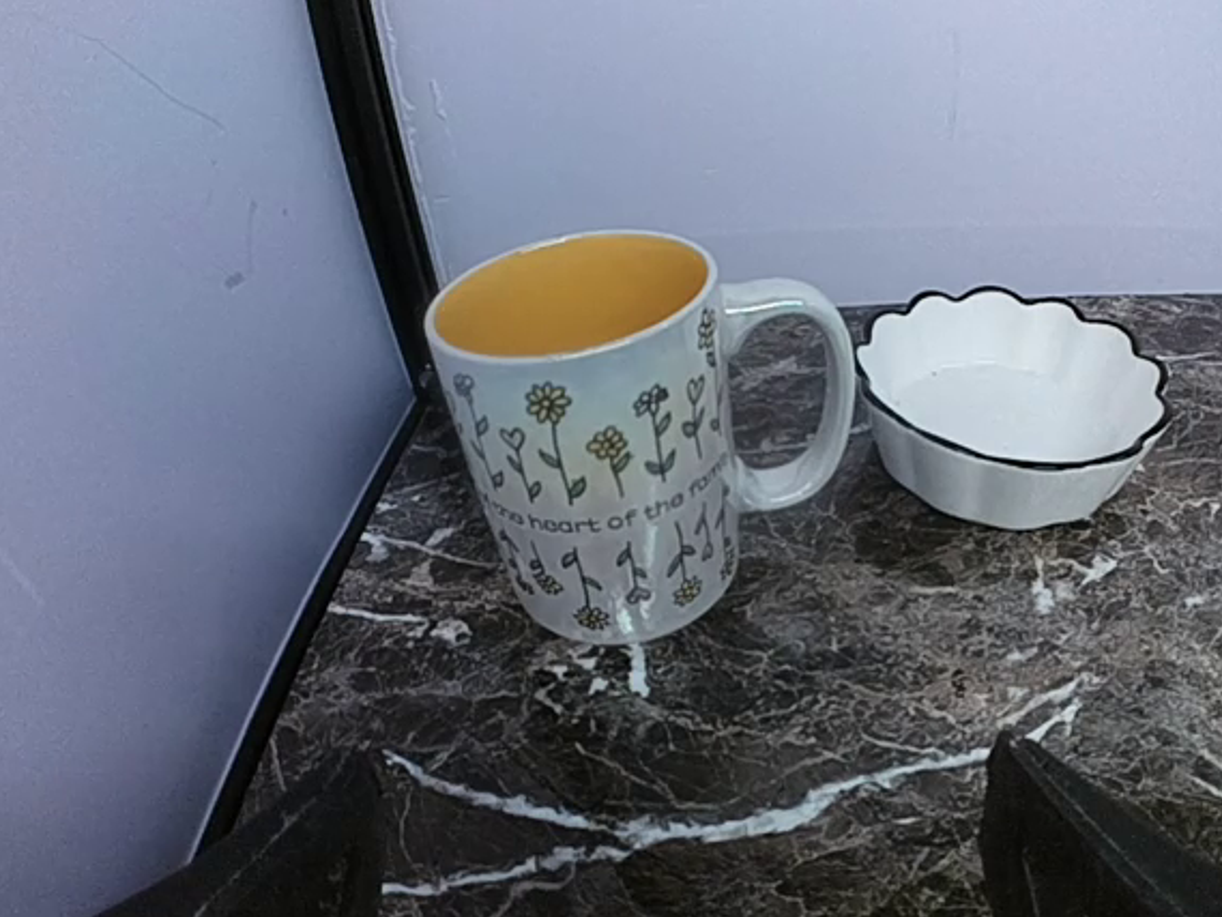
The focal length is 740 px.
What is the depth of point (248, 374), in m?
0.319
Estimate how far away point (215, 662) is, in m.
0.264
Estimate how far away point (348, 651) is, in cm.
25.5
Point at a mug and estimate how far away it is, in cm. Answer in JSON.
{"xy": [606, 512], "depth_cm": 20.7}
